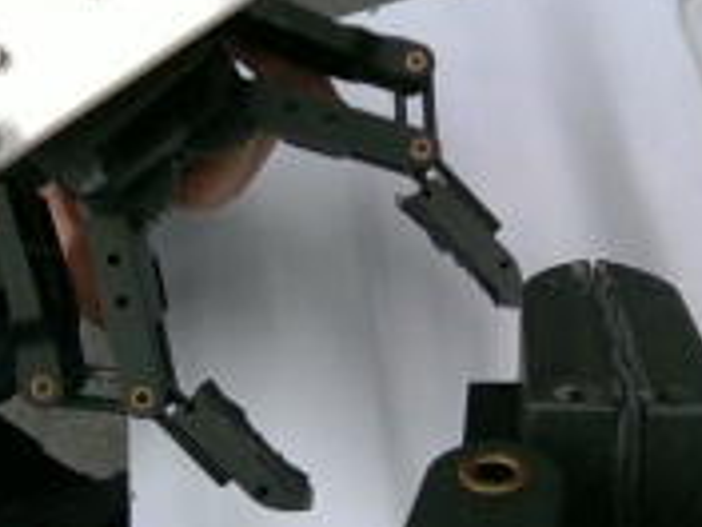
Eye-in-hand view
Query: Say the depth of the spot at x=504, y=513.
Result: 0.068 m
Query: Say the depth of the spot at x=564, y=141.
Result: 0.353 m
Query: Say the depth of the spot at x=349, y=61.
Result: 0.220 m
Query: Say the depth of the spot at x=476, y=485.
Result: 0.072 m
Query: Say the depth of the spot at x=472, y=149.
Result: 0.366 m
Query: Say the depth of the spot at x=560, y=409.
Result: 0.079 m
